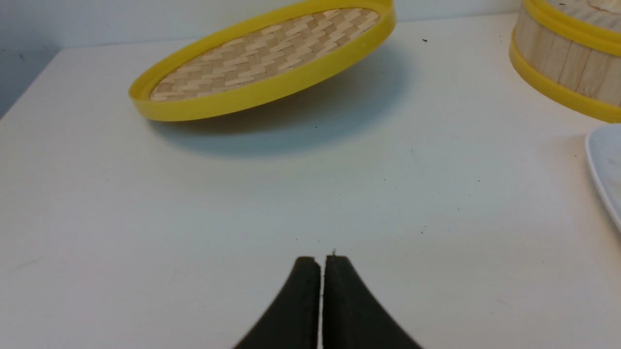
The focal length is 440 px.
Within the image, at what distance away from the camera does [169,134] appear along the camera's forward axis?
16.00 inches

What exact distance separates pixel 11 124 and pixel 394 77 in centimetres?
39.0

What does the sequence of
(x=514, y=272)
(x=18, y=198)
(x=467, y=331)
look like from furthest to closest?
(x=18, y=198) → (x=514, y=272) → (x=467, y=331)

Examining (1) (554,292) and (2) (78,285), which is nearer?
(1) (554,292)

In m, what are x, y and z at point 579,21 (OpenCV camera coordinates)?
(0.219, -0.131, 0.361)

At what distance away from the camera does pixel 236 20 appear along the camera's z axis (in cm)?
54.6

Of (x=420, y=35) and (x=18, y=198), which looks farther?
(x=420, y=35)

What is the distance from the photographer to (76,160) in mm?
387

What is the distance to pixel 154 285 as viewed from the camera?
0.281 m

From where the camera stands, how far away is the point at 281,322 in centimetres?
8.1

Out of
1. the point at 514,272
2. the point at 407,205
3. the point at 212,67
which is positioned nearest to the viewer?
the point at 514,272

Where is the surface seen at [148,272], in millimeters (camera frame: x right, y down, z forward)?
(-108, 61, 290)

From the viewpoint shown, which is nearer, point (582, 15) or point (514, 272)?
point (514, 272)

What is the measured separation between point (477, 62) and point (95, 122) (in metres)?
0.394

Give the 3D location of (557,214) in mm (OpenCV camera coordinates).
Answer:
(168, 23, 302)

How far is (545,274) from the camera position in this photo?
0.876 ft

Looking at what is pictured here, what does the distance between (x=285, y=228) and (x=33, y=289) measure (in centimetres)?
16.9

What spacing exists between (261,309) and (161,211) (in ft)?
0.399

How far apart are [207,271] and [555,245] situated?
225mm

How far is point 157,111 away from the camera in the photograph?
35.2 centimetres

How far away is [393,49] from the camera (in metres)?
0.500

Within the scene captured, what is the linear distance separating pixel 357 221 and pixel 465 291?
0.084 metres

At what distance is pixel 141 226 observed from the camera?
1.055 ft
